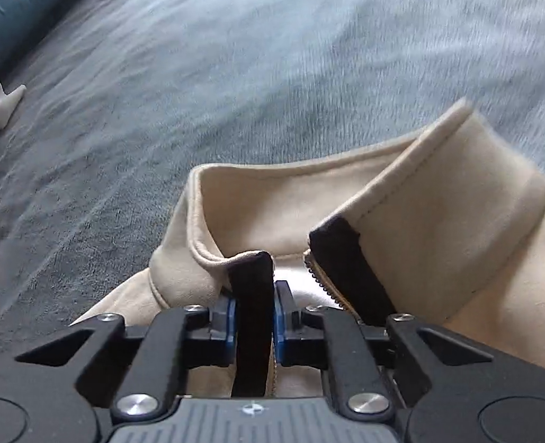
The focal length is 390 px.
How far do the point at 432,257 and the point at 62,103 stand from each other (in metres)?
0.471

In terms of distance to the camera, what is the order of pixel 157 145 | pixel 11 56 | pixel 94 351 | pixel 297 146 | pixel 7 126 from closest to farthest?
pixel 94 351 < pixel 297 146 < pixel 157 145 < pixel 7 126 < pixel 11 56

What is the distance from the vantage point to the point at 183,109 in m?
0.313

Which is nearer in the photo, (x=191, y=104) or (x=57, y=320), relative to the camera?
(x=57, y=320)

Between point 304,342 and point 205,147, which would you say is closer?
point 304,342

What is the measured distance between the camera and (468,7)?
0.834 feet

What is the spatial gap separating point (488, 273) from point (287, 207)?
0.095m

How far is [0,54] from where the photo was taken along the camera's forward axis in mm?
575

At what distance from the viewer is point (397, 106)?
0.765ft

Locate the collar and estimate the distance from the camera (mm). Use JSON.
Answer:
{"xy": [441, 193], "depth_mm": 132}

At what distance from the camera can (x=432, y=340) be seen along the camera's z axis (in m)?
0.088

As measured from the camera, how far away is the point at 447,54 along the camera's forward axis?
239 millimetres

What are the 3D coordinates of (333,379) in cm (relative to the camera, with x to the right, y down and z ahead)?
(1.2, 3.1, 7.3)

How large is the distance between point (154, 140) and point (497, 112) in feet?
0.829

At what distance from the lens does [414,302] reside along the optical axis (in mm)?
133

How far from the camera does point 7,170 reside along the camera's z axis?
414 millimetres

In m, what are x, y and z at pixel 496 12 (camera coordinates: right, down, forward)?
(0.177, -0.158, 0.241)

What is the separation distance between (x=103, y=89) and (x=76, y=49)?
21.0cm

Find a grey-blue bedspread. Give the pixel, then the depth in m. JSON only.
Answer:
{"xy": [363, 17], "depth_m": 0.291}
